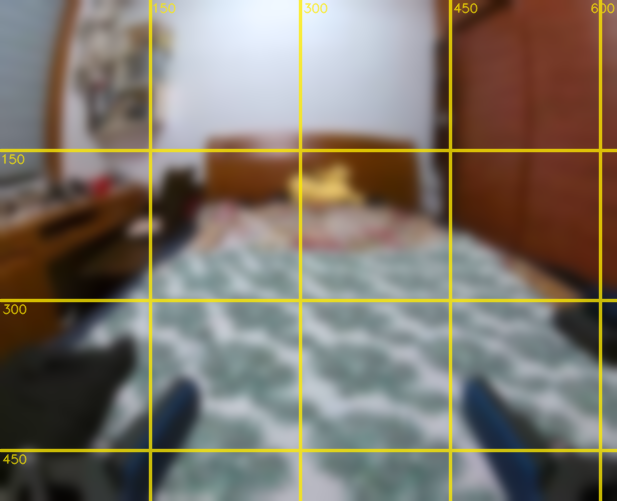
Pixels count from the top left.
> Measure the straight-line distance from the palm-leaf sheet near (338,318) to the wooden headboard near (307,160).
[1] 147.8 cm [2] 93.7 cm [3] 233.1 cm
[1] 147.8 cm
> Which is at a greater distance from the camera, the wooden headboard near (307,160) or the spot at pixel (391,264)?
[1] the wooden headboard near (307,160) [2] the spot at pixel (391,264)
[1] the wooden headboard near (307,160)
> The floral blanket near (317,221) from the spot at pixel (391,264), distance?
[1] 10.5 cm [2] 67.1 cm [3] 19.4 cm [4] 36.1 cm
[2] 67.1 cm
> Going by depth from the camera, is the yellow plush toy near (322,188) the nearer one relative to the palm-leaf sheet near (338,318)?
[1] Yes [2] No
[2] No
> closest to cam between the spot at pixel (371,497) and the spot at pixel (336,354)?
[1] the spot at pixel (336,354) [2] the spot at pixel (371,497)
[2] the spot at pixel (371,497)
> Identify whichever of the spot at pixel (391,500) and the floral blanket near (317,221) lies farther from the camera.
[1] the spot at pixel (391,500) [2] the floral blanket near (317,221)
[2] the floral blanket near (317,221)
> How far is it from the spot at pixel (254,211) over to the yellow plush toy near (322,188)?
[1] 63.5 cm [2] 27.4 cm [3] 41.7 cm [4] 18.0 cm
[3] 41.7 cm
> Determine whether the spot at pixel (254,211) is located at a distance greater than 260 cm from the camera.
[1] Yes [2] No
[2] No
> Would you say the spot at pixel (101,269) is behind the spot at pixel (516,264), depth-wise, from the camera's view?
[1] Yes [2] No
[1] Yes
